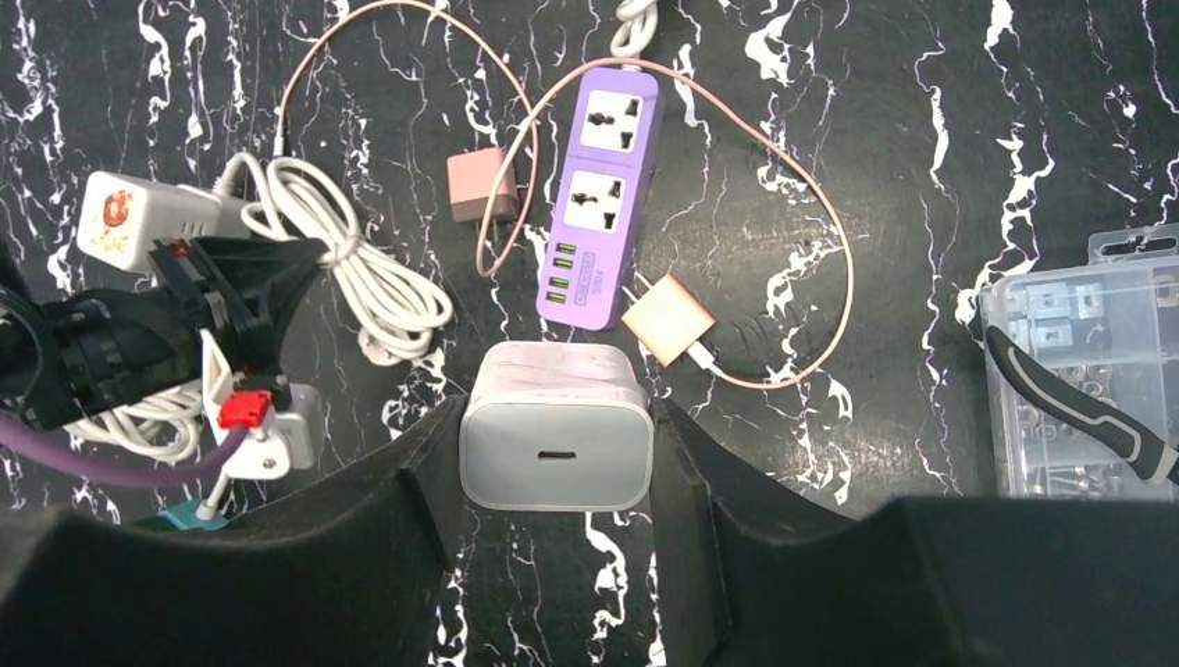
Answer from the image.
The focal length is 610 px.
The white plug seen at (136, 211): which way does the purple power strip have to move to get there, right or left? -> left
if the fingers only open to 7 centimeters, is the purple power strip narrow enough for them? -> yes
